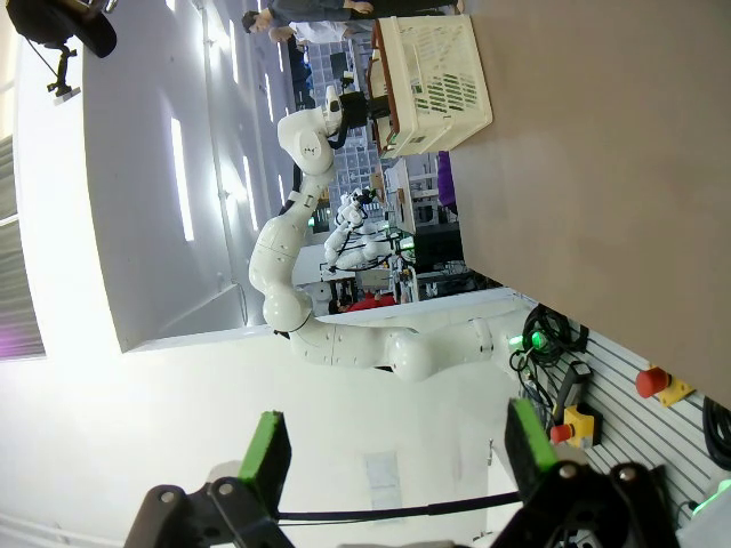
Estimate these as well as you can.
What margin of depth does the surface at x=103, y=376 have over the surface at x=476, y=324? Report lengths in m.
1.01
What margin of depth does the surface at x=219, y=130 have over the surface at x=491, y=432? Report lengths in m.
2.03
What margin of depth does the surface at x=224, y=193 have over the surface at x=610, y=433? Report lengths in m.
3.60
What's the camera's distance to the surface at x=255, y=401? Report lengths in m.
2.06
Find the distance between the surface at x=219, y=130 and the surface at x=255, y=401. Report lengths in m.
3.29
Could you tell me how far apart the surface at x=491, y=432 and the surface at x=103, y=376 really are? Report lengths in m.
2.25
